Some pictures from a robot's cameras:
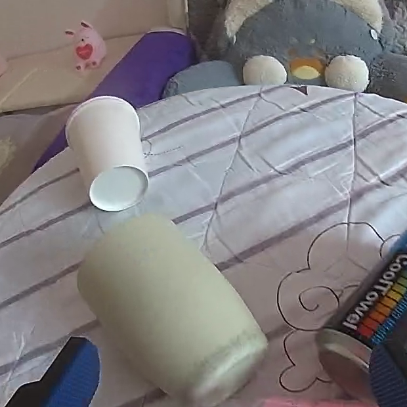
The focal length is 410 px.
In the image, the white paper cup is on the left.
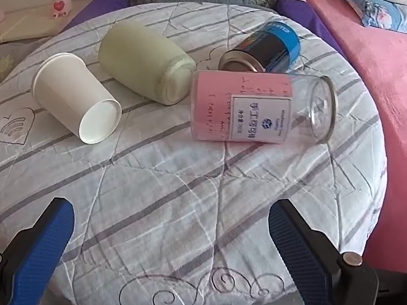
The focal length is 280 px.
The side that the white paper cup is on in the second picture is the left.
